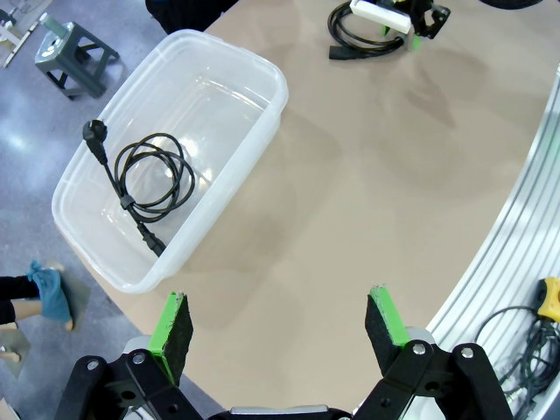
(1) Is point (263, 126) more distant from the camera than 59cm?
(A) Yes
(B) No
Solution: (B) No
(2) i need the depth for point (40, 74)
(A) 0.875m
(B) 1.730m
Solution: (B) 1.730m
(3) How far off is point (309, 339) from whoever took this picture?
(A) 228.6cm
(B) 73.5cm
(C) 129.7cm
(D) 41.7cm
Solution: (D) 41.7cm
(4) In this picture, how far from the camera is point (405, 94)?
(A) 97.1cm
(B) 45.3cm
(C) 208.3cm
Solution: (B) 45.3cm
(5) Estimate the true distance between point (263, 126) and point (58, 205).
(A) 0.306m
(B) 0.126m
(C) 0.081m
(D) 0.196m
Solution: (A) 0.306m
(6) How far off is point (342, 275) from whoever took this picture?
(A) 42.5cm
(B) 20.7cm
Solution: (A) 42.5cm
